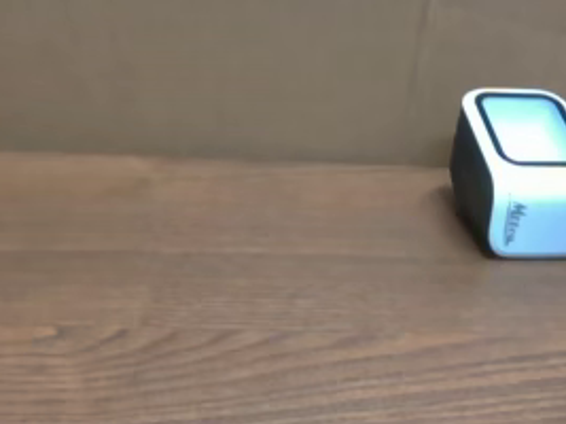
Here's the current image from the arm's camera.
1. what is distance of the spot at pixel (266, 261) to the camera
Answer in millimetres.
Roughly 469 millimetres from the viewpoint.
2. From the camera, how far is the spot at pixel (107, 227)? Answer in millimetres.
Its depth is about 493 millimetres.
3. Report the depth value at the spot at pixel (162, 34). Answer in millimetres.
Close to 579 millimetres.
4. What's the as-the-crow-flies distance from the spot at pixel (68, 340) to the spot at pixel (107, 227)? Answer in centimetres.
They're about 12.9 centimetres apart.
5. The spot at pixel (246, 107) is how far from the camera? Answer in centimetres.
60.8 centimetres or so.
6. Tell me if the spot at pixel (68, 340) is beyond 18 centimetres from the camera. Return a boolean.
True
